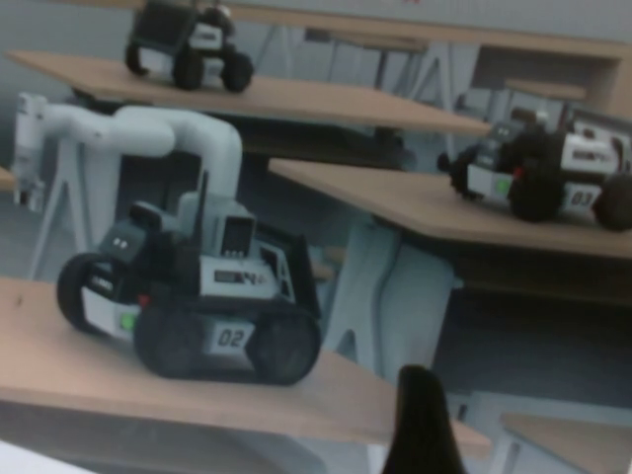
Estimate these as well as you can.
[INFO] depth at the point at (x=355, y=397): 13.0 cm.
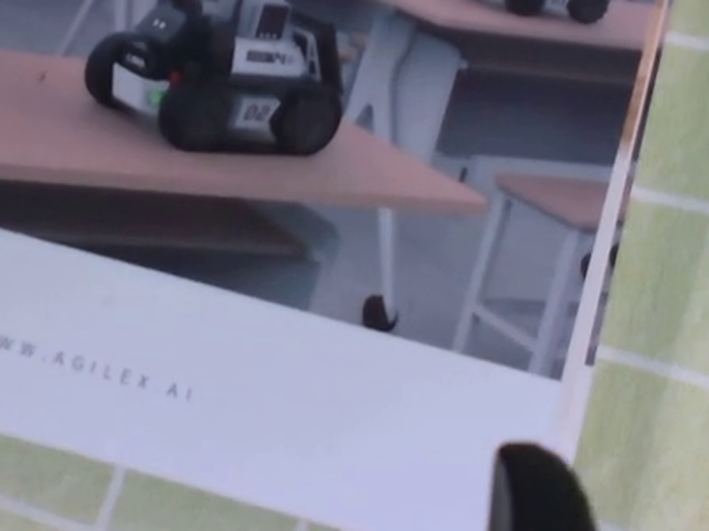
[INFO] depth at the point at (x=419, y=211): 25.6 cm.
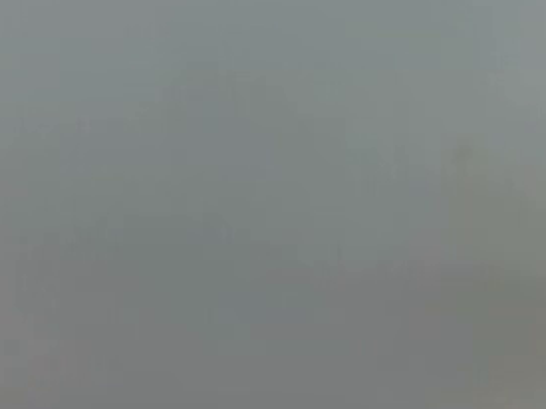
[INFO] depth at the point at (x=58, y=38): 24.6 cm.
